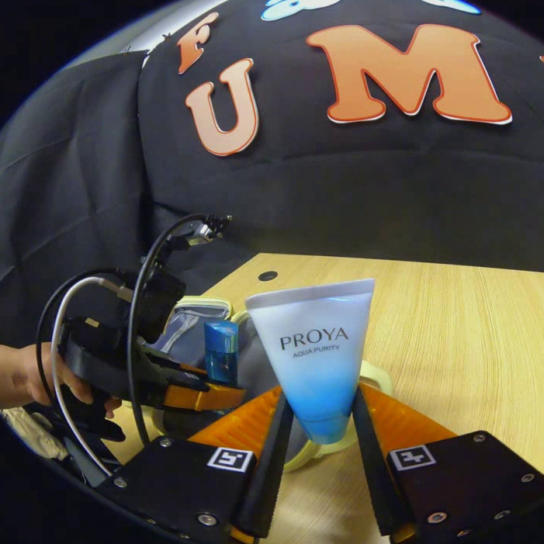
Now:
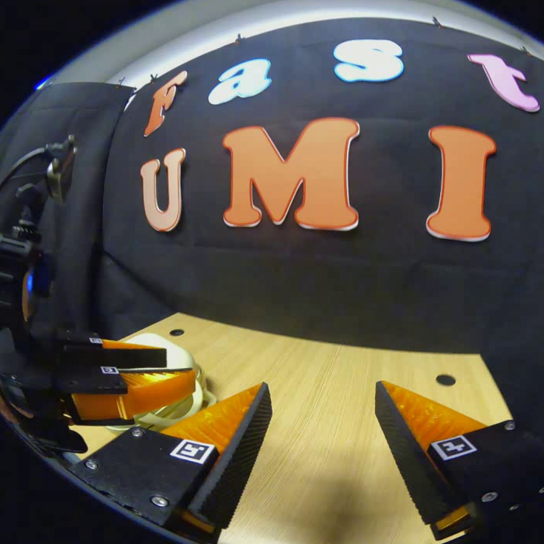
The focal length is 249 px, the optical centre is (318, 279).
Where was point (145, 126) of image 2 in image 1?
[178, 65]
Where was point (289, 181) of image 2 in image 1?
[417, 72]
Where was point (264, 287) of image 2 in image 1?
[395, 200]
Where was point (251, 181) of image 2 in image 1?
[364, 72]
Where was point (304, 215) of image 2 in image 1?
[446, 105]
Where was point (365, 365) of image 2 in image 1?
[519, 289]
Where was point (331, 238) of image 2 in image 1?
[482, 134]
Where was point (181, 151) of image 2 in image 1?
[247, 61]
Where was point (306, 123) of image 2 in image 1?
[415, 26]
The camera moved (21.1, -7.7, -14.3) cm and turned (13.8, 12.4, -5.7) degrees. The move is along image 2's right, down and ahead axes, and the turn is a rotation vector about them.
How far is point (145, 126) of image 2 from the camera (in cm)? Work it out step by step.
In image 1: (178, 65)
Lens distortion: too large to triangulate
Depth ≈ 63.6 cm
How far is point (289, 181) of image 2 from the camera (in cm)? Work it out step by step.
In image 1: (417, 72)
Lens distortion: too large to triangulate
Depth ≈ 53.1 cm
